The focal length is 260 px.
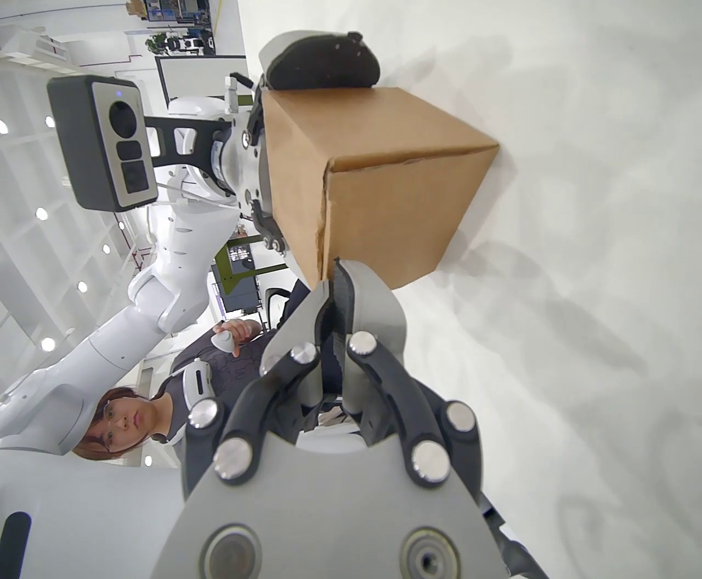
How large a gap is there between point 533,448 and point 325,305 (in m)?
0.137

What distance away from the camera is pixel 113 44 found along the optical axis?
14.083 feet

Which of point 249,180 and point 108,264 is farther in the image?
point 108,264

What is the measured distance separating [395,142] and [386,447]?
97 mm

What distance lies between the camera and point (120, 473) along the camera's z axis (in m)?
0.313

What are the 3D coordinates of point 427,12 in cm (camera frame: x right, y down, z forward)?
(4.2, -12.8, 11.7)

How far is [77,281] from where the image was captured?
4.661 meters

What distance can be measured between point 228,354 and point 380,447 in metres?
0.881

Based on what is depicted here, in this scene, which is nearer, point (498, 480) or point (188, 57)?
point (498, 480)

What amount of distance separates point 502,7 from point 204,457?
17.4 cm

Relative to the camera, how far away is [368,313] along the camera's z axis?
0.092m

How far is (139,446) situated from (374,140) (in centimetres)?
97.0

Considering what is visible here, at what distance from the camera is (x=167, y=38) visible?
3.963 meters

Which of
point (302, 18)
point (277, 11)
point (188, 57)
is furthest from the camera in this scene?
point (188, 57)

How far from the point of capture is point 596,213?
0.264 ft

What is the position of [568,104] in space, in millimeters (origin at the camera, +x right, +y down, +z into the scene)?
(76, -58, 79)

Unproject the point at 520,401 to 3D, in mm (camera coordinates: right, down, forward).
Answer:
(95, 66, 130)

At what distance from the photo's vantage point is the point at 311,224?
113 mm

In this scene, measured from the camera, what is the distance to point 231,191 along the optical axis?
24.0cm

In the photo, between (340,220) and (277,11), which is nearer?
(340,220)

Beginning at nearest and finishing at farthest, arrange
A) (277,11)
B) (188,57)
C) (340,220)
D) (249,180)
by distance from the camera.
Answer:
1. (340,220)
2. (249,180)
3. (277,11)
4. (188,57)

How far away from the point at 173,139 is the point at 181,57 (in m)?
1.554

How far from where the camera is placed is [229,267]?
1.036m
